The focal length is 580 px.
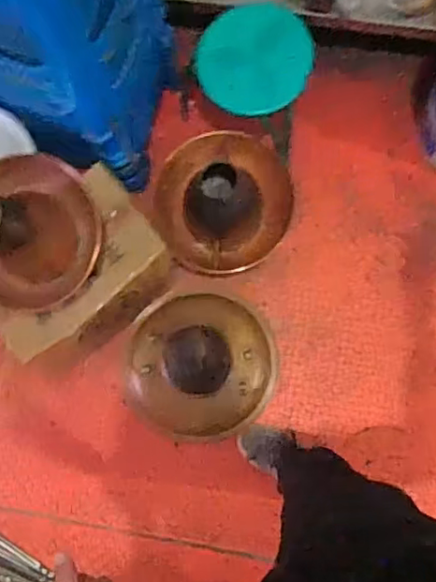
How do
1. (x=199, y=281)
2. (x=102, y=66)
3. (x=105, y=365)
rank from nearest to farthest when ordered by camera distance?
(x=102, y=66) → (x=105, y=365) → (x=199, y=281)

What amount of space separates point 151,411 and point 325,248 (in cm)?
64.5

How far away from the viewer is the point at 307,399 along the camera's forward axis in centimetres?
153.7

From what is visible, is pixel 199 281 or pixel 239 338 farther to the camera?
pixel 199 281

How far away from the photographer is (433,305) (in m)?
1.58

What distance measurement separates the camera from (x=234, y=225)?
1469 mm

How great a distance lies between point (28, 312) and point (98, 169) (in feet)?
1.20

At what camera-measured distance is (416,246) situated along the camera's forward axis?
1638mm

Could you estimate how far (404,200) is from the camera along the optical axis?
5.439 ft

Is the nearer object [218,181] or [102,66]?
[102,66]

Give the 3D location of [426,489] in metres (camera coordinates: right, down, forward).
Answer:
(0.542, 0.523, 1.467)

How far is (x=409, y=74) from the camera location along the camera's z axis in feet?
5.78

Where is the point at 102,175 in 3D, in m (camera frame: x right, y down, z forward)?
(-0.270, -0.257, 1.376)

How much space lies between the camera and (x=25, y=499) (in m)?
1.52

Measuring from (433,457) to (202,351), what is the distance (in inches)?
29.23

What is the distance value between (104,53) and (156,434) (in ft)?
2.88

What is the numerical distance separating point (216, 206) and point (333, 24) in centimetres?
54.1

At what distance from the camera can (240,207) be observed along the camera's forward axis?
145.7 cm

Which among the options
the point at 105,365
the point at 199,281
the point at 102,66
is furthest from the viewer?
the point at 199,281

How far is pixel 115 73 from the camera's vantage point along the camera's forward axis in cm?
128.1

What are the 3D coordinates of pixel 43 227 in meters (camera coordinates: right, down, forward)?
(-0.358, -0.123, 1.196)

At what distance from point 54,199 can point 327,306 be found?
766 millimetres

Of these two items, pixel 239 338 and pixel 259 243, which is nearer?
pixel 239 338
